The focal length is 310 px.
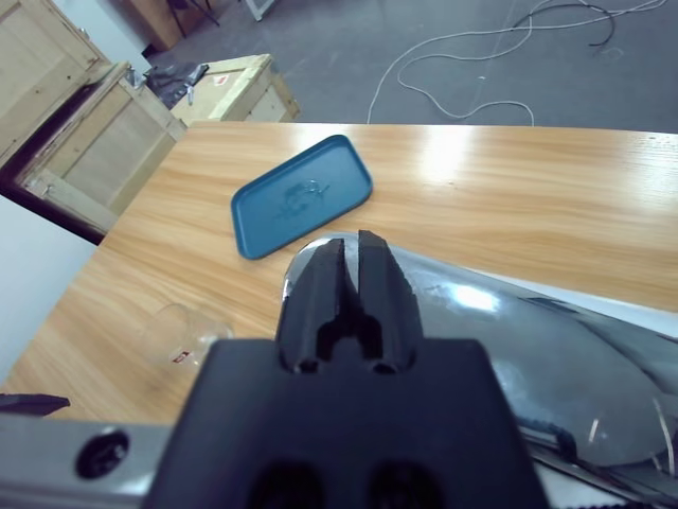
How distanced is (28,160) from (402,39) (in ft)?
6.825

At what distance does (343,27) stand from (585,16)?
1594mm

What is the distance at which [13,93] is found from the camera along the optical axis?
2.327 feet

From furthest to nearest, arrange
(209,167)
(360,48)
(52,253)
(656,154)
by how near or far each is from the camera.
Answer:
(360,48)
(52,253)
(209,167)
(656,154)

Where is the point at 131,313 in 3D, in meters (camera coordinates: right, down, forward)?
(-0.367, 0.075, 0.533)

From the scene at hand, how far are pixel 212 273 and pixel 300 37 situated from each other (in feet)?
9.165

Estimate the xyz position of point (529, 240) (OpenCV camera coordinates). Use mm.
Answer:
(204, -32, 353)

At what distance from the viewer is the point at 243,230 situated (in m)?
0.527

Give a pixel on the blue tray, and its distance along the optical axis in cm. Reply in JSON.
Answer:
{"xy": [304, 208], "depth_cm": 49.9}

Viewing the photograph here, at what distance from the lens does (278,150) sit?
0.599 m

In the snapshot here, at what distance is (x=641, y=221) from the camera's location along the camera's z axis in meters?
0.320

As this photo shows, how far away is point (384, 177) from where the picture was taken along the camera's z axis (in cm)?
47.2

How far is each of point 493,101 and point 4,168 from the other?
181.3 cm

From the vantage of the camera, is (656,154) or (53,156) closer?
(656,154)

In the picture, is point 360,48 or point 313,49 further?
point 313,49

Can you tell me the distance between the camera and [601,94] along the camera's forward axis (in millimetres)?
1293

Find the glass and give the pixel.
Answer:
[185,334]

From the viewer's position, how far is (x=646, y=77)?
1.252m

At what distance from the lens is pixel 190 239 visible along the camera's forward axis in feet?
1.869
